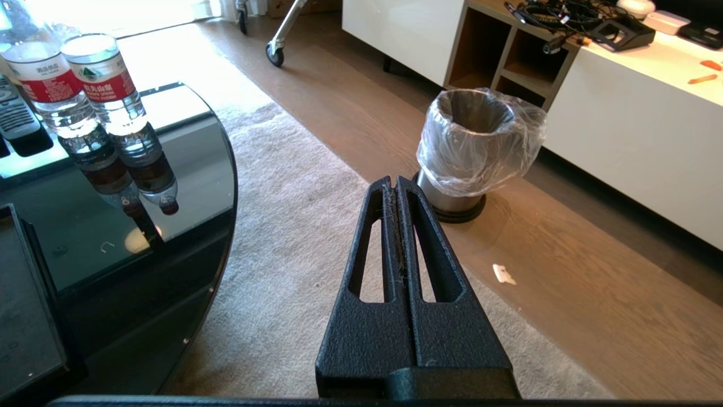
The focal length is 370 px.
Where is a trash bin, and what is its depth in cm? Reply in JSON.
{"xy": [477, 141], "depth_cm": 84.2}
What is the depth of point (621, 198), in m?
1.174
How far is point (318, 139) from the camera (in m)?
1.288
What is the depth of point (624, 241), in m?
1.054
